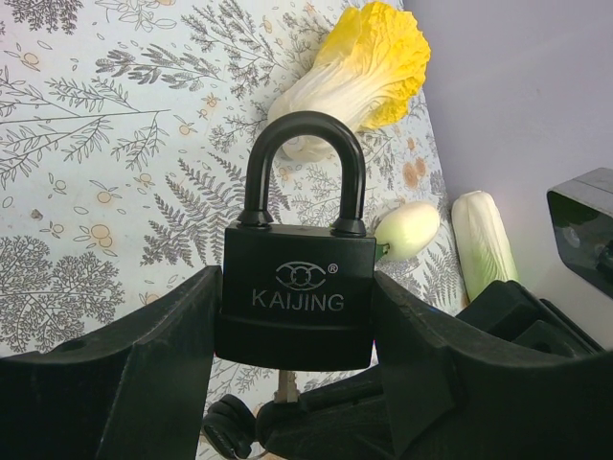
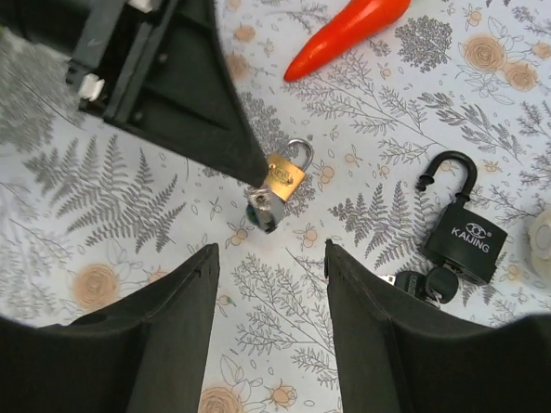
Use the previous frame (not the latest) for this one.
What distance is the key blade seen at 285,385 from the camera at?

0.153 m

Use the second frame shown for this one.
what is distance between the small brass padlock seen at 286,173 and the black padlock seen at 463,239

0.156 m

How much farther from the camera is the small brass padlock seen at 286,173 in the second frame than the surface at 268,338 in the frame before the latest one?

0.194 m

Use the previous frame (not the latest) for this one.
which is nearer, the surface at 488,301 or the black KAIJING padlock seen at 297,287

the black KAIJING padlock seen at 297,287

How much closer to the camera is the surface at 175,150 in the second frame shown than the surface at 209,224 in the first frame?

0.140 m

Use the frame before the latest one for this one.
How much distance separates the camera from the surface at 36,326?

0.218 m

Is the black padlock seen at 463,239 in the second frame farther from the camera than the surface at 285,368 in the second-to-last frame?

yes

